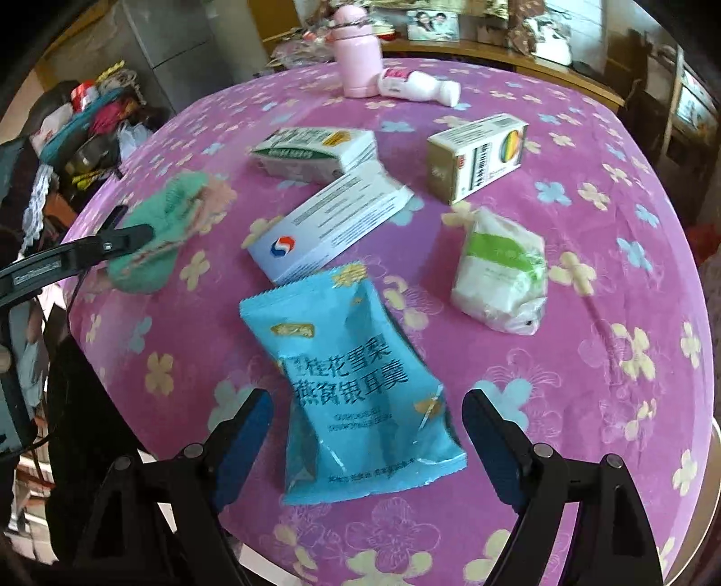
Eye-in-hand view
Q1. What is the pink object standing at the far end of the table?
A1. A pink bottle

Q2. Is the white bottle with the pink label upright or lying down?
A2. Lying on its side

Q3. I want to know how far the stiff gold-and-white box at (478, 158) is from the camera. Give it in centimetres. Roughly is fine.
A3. In camera coordinates, the stiff gold-and-white box at (478, 158) has a depth of 16 cm.

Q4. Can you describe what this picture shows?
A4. A gripper is held over a table with a purple flowered tablecloth, with a shiny blue packet between its jaws and several small boxes, bottles, a cloth and a white and green packet around it.

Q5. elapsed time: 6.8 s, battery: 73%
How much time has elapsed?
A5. The elapsed time is 6.8 s.

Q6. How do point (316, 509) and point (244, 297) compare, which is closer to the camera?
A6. Between point (244, 297) and point (316, 509), the nearer to the camera turns out to be point (316, 509).

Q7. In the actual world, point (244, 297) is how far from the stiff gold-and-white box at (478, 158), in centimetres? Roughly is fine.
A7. The estimated distance from the stiff gold-and-white box at (478, 158) to point (244, 297) is 20 cm.

